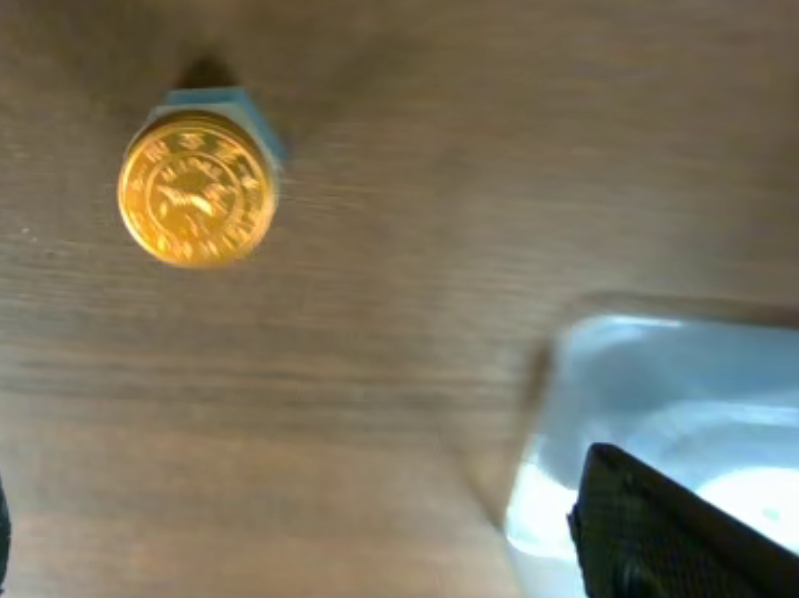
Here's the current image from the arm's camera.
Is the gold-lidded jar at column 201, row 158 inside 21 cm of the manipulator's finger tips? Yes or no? yes
